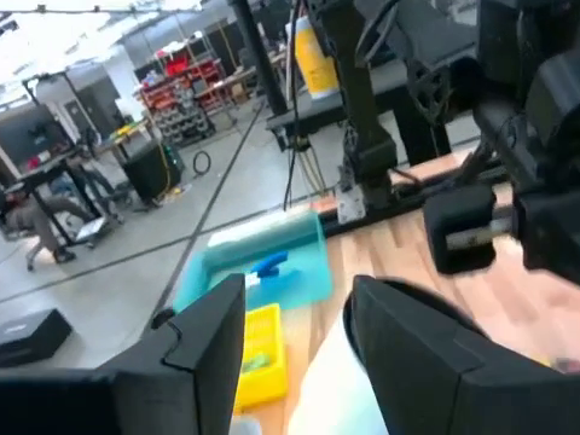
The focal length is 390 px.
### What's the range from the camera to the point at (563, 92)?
21.3 cm

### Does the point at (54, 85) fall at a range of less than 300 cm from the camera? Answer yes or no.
no

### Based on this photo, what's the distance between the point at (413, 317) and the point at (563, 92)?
19.7 cm

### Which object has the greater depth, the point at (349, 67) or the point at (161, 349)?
the point at (349, 67)

